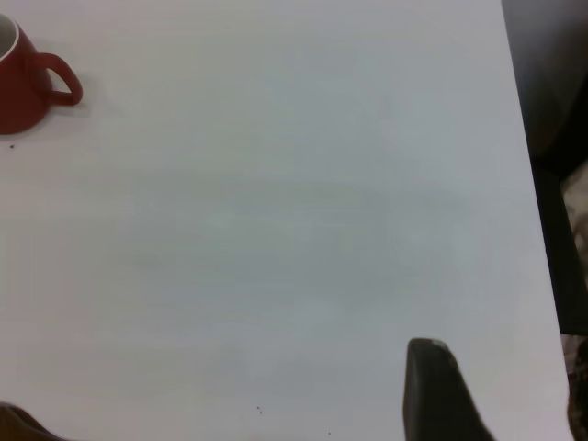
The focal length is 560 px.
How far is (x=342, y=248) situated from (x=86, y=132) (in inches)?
11.01

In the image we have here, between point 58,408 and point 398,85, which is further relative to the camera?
point 398,85

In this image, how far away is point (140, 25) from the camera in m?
0.631

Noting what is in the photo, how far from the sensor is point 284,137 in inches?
22.44

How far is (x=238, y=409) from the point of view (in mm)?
448

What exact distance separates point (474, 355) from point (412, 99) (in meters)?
0.275

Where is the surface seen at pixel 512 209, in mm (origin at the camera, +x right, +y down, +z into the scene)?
(215, -15, 542)

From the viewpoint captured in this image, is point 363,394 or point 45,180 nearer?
point 363,394

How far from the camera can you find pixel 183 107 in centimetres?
58.2

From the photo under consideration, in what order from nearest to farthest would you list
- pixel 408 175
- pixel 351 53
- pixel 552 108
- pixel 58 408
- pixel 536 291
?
pixel 58 408 < pixel 536 291 < pixel 408 175 < pixel 351 53 < pixel 552 108

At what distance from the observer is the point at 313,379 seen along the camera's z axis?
461 mm

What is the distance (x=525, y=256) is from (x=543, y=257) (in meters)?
0.017

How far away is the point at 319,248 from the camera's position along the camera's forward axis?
51.5cm

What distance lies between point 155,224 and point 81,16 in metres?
0.282

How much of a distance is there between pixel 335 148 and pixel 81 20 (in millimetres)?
324

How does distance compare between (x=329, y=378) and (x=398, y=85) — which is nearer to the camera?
(x=329, y=378)

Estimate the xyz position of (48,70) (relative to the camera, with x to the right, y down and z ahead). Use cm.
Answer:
(-25.0, -16.1, 58.6)

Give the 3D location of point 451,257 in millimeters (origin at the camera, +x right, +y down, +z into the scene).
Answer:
(150, 30, 516)

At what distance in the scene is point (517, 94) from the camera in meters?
0.609

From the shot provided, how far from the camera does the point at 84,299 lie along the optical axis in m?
0.484

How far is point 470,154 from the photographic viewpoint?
57.0cm

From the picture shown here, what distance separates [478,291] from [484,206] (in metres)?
0.090

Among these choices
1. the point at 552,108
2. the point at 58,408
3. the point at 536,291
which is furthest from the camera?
the point at 552,108
